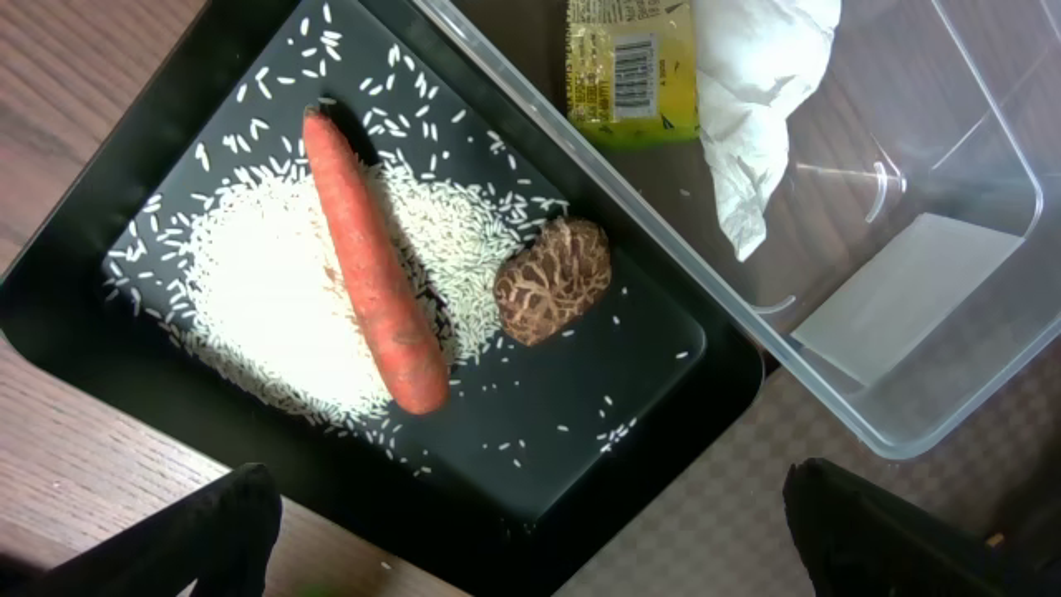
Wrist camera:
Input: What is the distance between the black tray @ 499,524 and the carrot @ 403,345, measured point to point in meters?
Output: 0.140 m
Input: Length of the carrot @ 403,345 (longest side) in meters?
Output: 0.132 m
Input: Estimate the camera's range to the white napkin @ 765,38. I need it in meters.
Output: 0.218 m
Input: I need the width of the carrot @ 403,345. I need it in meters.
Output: 0.023 m
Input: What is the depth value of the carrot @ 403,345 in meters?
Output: 0.230 m
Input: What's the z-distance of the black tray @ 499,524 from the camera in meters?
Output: 0.309 m
